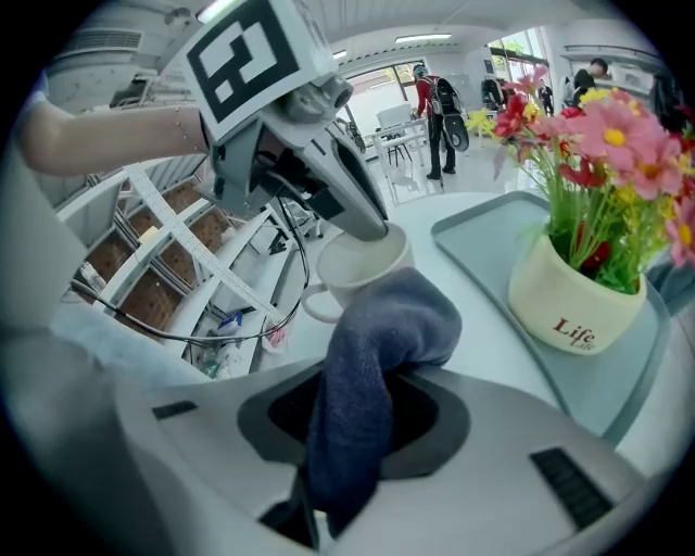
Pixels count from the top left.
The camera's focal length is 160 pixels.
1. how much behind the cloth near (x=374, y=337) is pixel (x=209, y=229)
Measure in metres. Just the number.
1.261
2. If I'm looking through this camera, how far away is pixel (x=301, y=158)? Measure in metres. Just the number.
0.077
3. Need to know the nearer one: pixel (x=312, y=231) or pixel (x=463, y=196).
pixel (x=463, y=196)
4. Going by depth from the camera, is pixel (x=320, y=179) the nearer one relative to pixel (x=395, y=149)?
Yep
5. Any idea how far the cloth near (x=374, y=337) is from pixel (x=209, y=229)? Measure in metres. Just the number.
2.003
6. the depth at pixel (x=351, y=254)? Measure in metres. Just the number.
0.153
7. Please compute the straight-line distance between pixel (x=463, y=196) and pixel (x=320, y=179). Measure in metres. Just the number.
0.335
